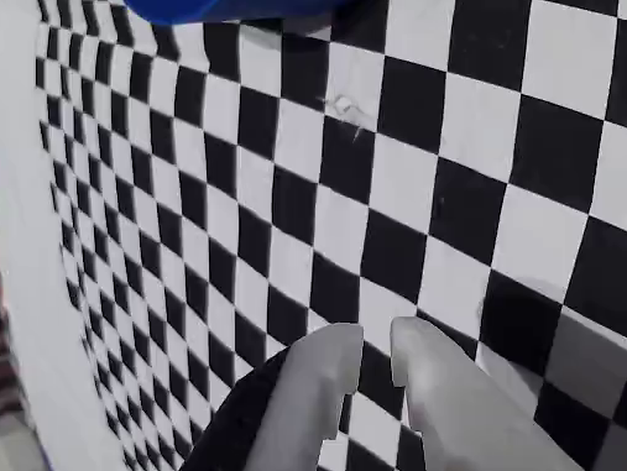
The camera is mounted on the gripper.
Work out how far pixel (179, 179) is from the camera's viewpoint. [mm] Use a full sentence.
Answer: Pixel (179, 179) lies at roughly 252 mm from the camera.
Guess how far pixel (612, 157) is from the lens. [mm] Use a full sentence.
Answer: The camera's distance to pixel (612, 157) comes out to 118 mm.
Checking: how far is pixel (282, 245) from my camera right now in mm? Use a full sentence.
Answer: In camera coordinates, pixel (282, 245) has a depth of 208 mm.
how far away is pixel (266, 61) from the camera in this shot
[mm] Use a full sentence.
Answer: Measured from the camera, pixel (266, 61) is 193 mm away.
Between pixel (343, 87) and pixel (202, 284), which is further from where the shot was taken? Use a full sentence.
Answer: Between pixel (202, 284) and pixel (343, 87), the one lying at greater depth is pixel (202, 284).
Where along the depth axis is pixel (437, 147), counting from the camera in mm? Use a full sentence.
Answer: Pixel (437, 147) lies at roughly 152 mm from the camera.
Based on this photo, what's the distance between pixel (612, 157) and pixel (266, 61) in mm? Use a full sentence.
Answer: From pixel (612, 157) to pixel (266, 61) it is 110 mm.
